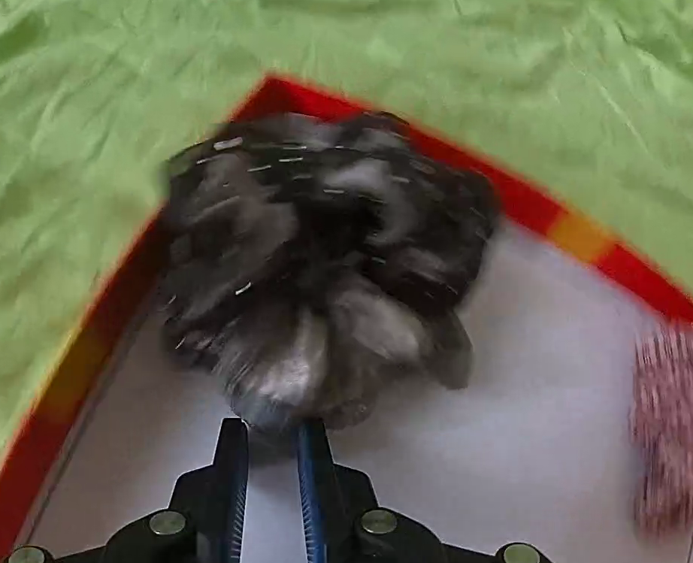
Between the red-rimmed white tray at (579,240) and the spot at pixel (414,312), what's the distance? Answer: approximately 102 millimetres
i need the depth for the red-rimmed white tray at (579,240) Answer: approximately 172 millimetres
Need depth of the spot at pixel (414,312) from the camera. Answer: approximately 112 millimetres
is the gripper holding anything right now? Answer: doesn't look like it, the jaws are open with nothing between them
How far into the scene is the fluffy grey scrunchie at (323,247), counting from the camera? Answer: approximately 107 millimetres
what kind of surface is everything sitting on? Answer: there's a white tray with a red and yellow rim on top of a wrinkled green cloth.
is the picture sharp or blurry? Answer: blurry, looks like motion blur
